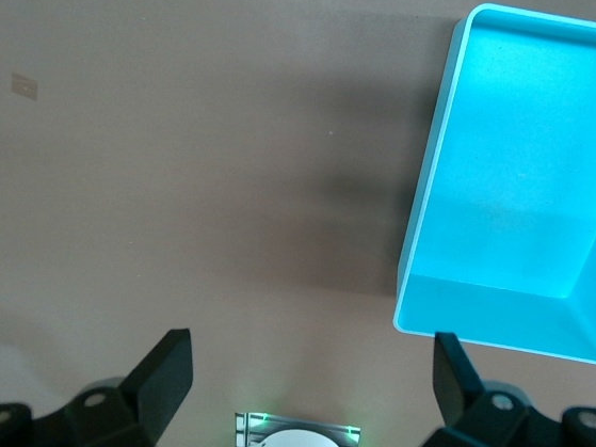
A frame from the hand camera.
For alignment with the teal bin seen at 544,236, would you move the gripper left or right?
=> Easy: right.
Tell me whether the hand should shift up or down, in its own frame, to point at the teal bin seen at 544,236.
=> It's down in the gripper's frame.
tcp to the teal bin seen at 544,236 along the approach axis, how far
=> About 319 mm along the axis.
